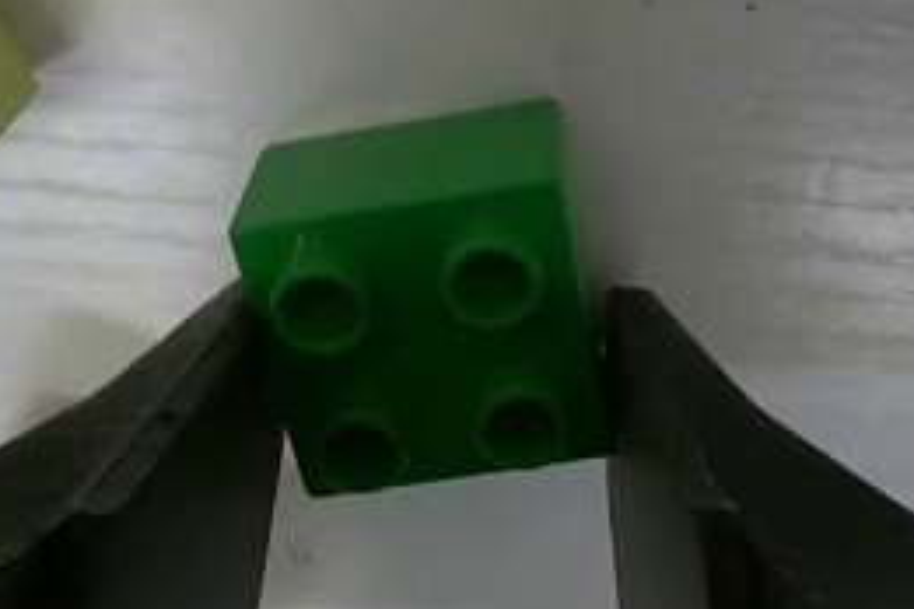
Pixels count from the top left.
(1) Looking at the picture, what's the actual width of the green lego at 407,257?
Solution: Maybe 2.9 cm.
